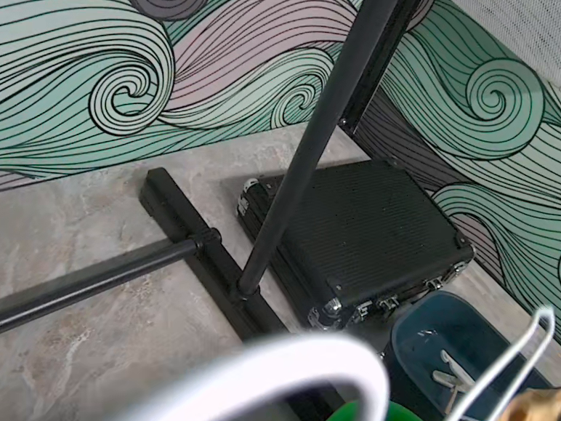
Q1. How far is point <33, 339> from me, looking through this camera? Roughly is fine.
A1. Roughly 47 centimetres.

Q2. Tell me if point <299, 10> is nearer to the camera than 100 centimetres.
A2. Yes

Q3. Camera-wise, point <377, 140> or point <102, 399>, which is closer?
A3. Point <102, 399> is closest.

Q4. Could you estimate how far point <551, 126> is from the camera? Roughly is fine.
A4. The depth is 74 centimetres.

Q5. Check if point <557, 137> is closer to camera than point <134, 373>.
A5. No

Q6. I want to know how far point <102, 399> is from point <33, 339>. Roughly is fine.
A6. Estimated: 9 centimetres.

